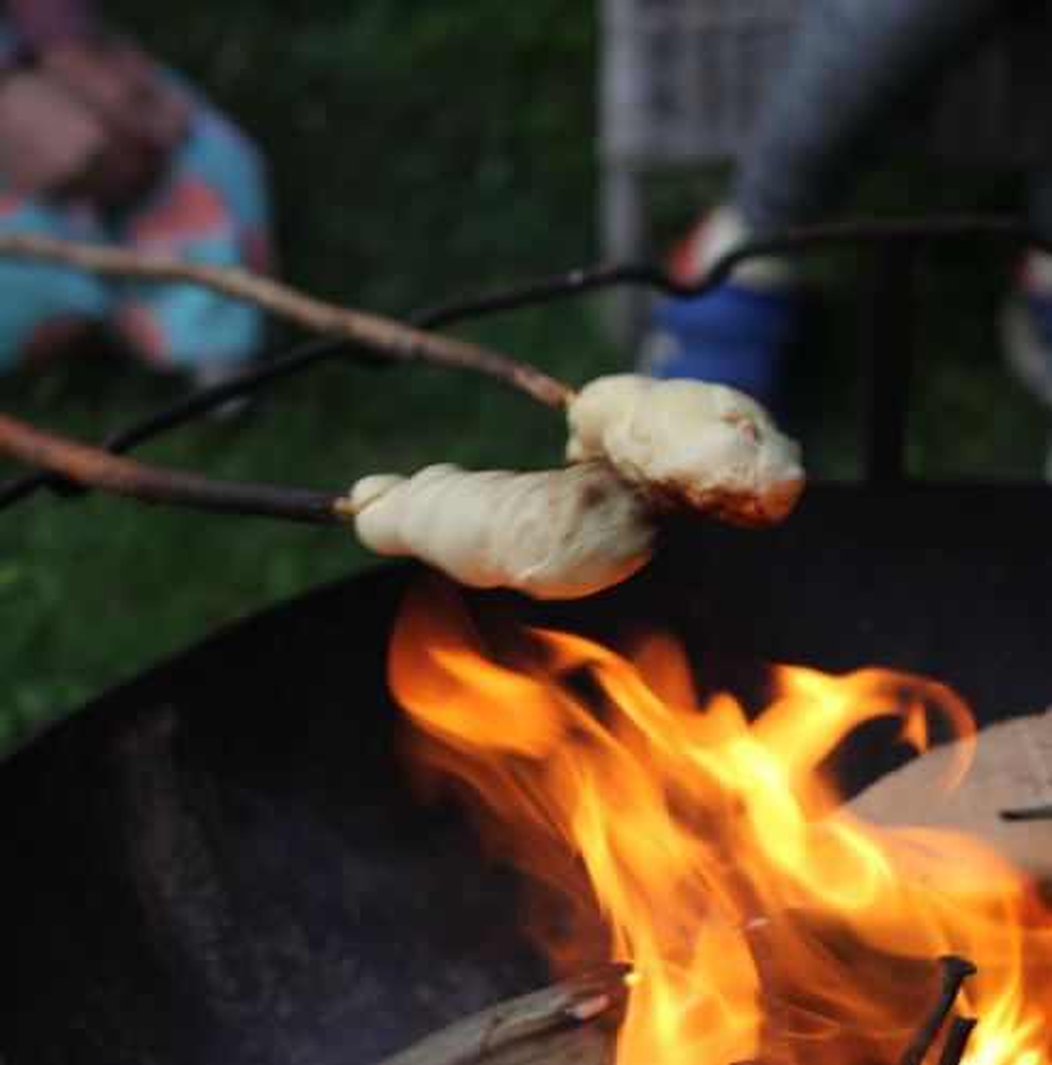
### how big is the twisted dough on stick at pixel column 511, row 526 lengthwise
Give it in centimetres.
About 12.0 centimetres.

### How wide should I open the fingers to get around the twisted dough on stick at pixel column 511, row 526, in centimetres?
About 4.6 centimetres.

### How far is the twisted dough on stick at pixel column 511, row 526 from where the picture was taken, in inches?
About 32.7 inches.

